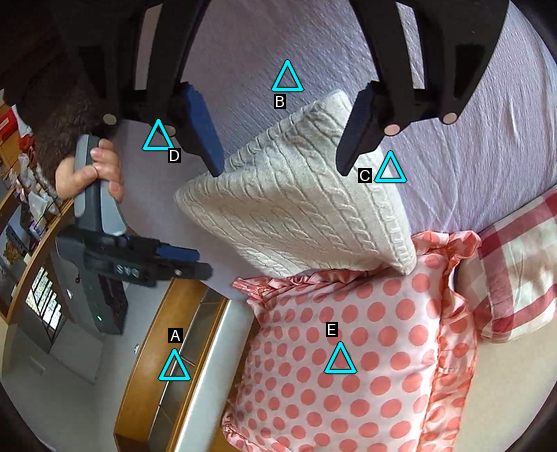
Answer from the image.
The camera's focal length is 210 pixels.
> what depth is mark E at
About 25.6 centimetres.
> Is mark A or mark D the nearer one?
Mark D.
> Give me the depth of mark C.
About 19.0 centimetres.
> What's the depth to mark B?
About 15.1 centimetres.
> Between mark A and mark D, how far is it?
About 175.1 centimetres.
